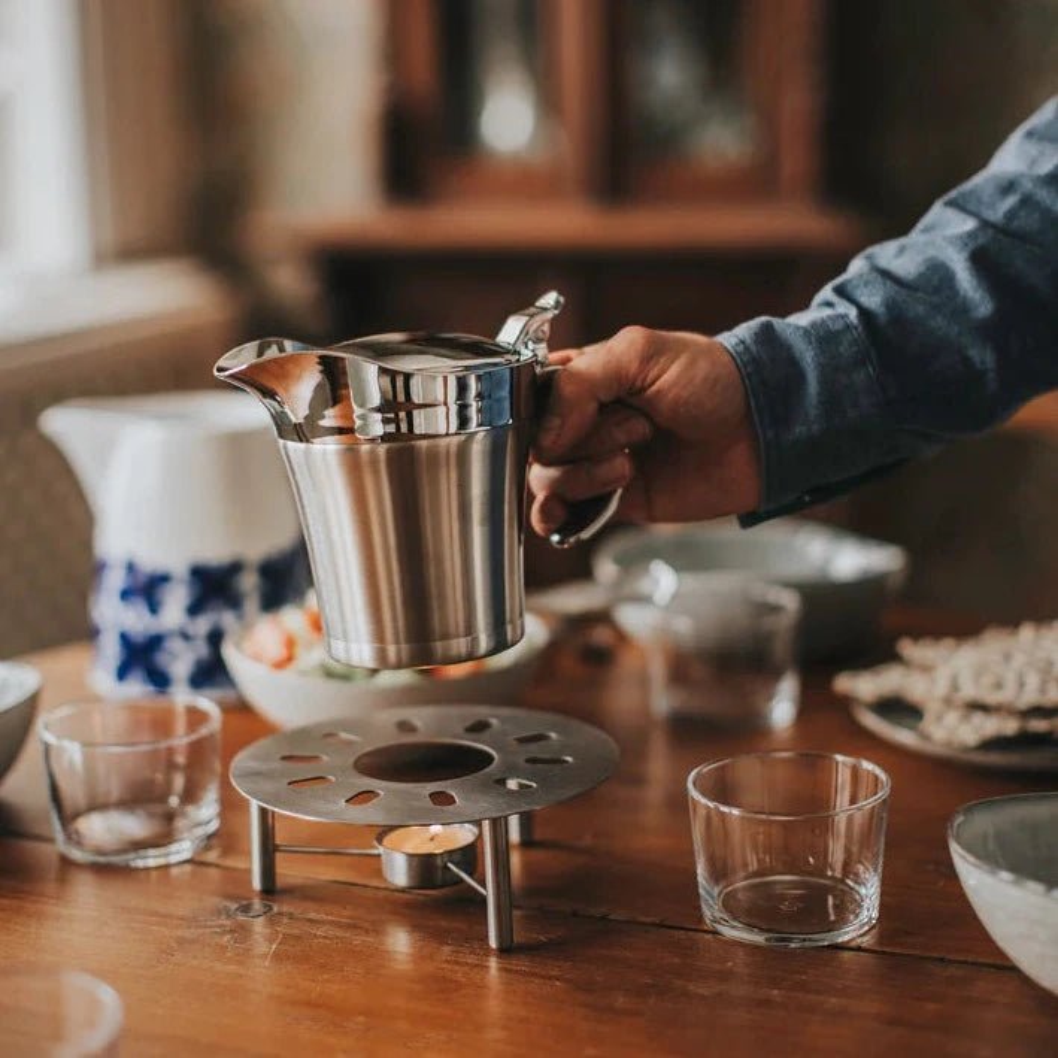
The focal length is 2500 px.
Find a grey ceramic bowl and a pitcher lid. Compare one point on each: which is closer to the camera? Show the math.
Grey ceramic bowl: pixel (784, 560), depth ~ 157.3 cm
Pitcher lid: pixel (393, 381), depth ~ 98.6 cm
Depths: 98.6 < 157.3
Answer: pitcher lid
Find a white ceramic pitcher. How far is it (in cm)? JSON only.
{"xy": [179, 531], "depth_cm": 134.9}
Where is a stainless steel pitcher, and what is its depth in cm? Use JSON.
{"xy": [414, 482], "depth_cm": 100.5}
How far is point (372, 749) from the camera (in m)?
1.108
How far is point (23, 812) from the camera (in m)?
1.184
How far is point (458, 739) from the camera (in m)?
1.117
